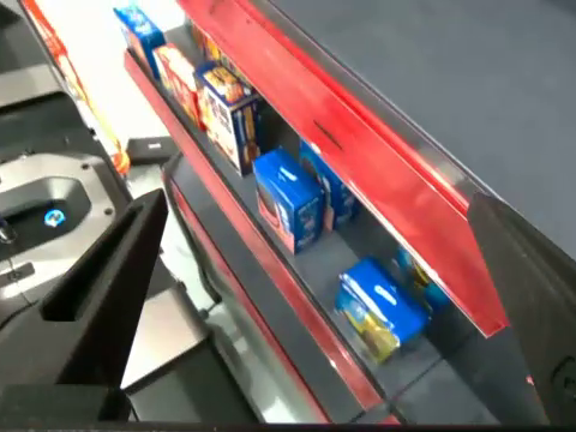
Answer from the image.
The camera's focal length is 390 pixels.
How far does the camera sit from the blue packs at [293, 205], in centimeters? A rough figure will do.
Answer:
50 centimeters
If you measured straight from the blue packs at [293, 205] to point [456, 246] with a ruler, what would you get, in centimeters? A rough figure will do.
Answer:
33 centimeters
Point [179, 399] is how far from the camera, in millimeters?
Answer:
242 millimeters
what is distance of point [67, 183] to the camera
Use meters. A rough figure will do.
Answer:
0.36 meters
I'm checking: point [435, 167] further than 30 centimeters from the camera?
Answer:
No
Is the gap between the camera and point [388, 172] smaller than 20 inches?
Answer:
Yes
